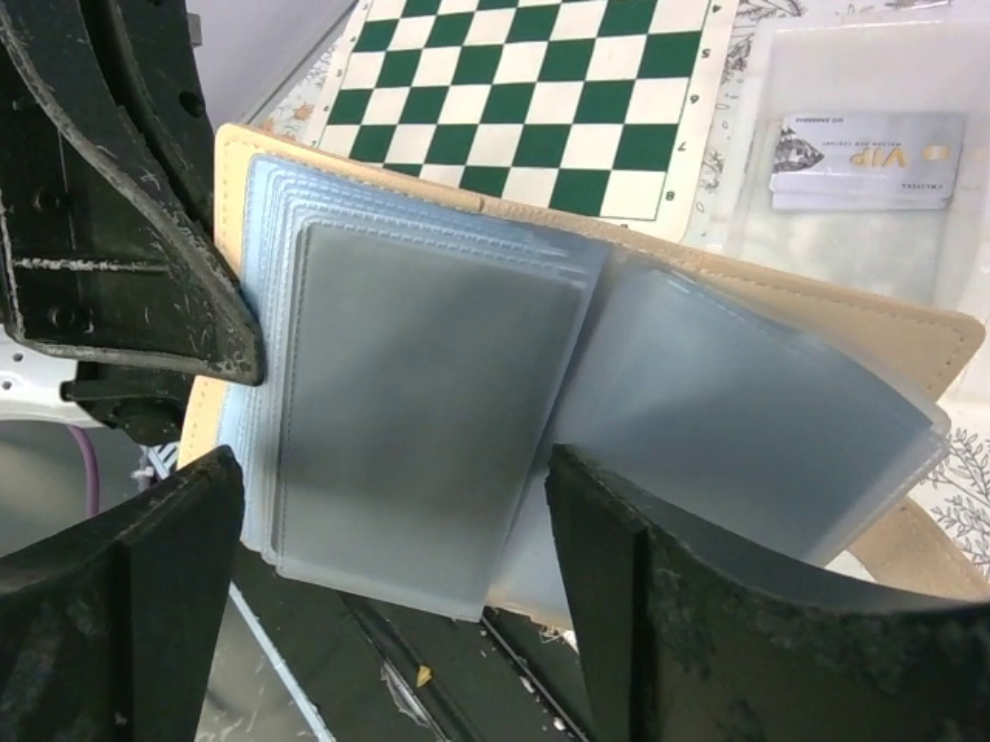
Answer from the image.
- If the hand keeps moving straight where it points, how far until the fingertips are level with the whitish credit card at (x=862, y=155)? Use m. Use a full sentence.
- Along where the gripper points, the separation between its tips and the whitish credit card at (x=862, y=155) is 0.263 meters.
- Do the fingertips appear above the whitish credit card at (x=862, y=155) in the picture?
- No.
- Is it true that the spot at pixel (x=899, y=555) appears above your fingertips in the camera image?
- No.
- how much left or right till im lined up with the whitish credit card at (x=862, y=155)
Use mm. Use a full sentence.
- With respect to the gripper tips, the lateral displacement of the whitish credit card at (x=862, y=155) is 269 millimeters to the right.
